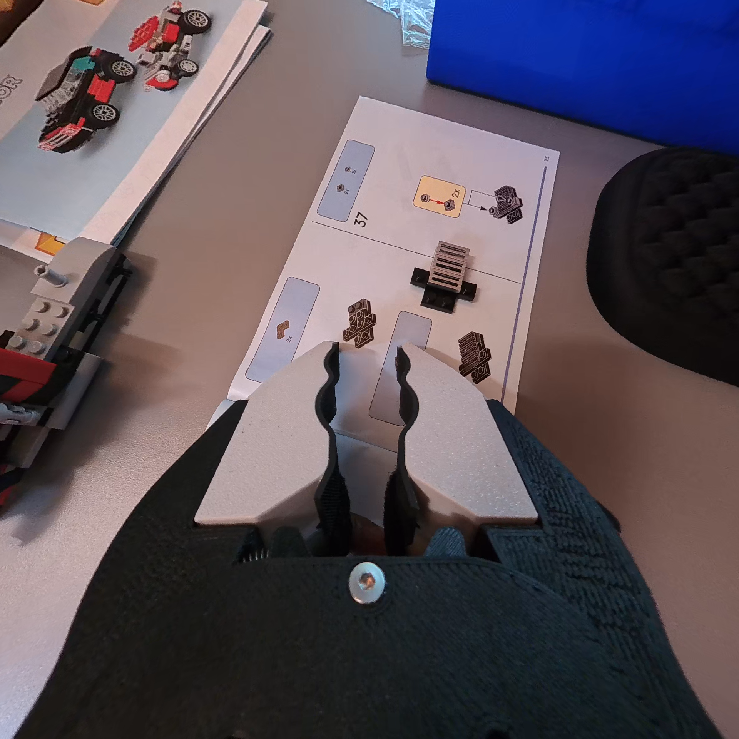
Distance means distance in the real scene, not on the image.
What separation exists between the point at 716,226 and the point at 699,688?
0.660 ft

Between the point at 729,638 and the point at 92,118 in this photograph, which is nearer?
the point at 729,638

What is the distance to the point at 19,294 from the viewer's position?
145 mm

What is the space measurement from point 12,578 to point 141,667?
0.438 ft

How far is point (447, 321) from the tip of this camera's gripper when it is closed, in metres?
0.043

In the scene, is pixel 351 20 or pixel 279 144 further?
pixel 351 20

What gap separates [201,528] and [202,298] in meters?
0.120

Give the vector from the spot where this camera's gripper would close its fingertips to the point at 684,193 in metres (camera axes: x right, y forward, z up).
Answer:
(0.162, 0.015, 0.081)

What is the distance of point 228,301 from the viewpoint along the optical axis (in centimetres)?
15.0

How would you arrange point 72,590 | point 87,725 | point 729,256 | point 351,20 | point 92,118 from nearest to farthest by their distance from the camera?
point 87,725 → point 72,590 → point 729,256 → point 92,118 → point 351,20

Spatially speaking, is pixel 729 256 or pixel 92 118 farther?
pixel 92 118

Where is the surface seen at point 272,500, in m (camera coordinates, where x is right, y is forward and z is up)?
(-0.021, 0.066, -0.028)

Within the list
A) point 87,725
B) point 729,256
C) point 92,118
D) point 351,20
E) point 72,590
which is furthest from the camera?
point 351,20

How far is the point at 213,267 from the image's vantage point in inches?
6.09

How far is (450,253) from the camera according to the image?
154 mm

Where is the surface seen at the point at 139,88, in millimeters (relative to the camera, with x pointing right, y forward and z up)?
(-133, 179, 162)

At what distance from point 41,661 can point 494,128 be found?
0.325m

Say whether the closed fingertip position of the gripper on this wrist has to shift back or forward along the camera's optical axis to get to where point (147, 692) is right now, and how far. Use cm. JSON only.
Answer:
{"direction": "back", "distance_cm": 10.4}

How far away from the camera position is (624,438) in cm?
14.3

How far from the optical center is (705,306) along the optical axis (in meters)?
0.141

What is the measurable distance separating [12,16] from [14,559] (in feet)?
0.978

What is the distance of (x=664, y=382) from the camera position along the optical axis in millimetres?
151

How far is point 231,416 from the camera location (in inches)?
3.46

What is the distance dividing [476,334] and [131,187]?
0.632 feet

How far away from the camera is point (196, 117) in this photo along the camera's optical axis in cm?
17.6

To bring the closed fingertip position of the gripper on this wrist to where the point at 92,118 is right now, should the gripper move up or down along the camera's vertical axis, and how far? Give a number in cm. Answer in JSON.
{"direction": "up", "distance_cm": 12.9}

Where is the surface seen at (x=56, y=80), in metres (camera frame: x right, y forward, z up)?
(-0.179, 0.177, 0.165)
